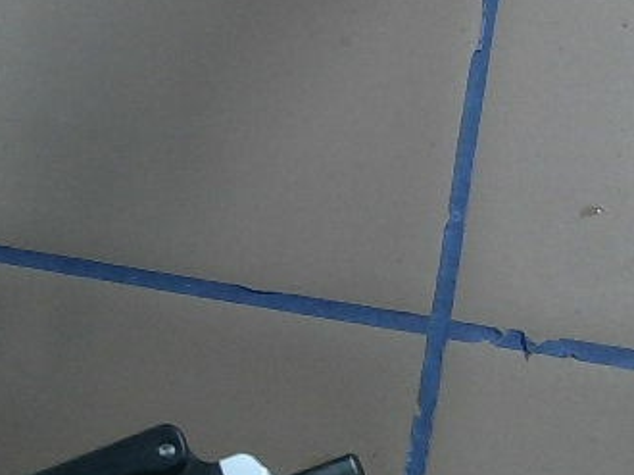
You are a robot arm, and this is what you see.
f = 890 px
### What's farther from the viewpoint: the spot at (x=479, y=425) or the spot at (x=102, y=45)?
It's the spot at (x=102, y=45).

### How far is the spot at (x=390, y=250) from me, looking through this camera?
Approximately 18.5 inches.

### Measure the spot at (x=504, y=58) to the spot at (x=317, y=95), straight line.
Around 4.1 inches, point to point.

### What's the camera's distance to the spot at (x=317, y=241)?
I'd estimate 18.8 inches.

